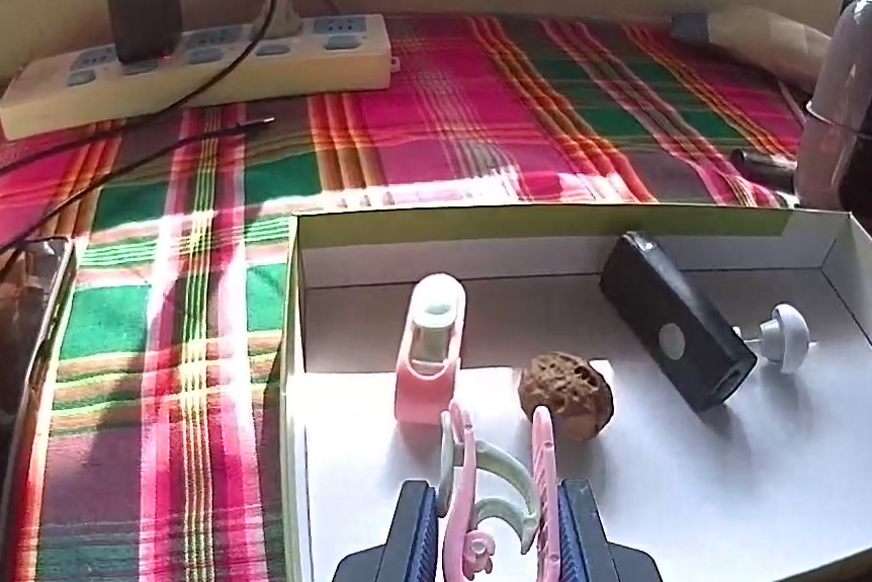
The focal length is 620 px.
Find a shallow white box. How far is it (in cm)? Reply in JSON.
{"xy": [798, 493], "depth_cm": 19.0}
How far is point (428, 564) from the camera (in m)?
0.098
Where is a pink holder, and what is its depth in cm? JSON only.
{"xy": [431, 346], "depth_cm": 19.1}
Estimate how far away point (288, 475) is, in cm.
13.9
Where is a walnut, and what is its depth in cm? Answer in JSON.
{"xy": [565, 394], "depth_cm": 17.7}
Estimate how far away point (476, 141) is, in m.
0.315
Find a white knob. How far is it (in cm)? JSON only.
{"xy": [783, 338], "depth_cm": 21.0}
